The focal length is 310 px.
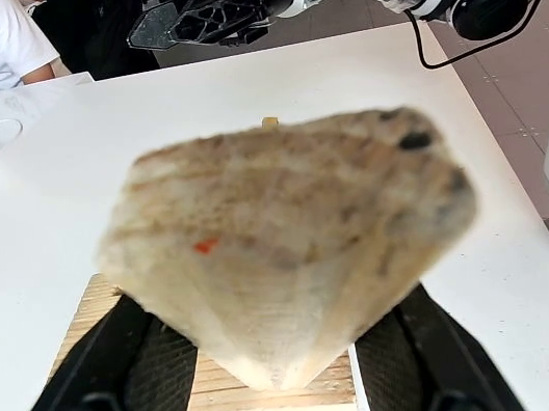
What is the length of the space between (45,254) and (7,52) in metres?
0.90

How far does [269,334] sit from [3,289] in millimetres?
375

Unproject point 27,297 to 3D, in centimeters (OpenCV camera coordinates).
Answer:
(-24.1, 9.0, 29.7)

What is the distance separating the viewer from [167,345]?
0.06m

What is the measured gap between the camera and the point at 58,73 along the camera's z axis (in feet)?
2.72

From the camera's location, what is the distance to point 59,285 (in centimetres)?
30.0

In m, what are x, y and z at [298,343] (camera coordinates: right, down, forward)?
(0.005, 0.028, 0.063)

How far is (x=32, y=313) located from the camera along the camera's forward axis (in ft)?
0.93

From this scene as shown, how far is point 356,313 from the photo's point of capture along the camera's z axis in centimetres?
6.3

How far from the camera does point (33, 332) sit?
0.27 metres

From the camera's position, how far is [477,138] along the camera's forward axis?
13.96 inches

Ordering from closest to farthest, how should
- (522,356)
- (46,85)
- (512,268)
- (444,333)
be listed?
(444,333) → (522,356) → (512,268) → (46,85)

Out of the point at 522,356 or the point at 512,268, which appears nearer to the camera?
the point at 522,356

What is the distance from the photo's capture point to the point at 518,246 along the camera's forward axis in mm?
265

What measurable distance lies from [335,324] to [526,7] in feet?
1.21

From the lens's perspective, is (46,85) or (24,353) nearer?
(24,353)

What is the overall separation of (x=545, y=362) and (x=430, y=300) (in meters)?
0.21

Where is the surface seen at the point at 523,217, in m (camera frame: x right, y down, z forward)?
(0.218, 0.011, 0.282)

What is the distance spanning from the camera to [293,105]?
46.0 cm

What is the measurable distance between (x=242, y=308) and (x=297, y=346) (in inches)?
0.54

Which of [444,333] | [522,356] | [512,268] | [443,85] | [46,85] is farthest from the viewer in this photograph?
[46,85]
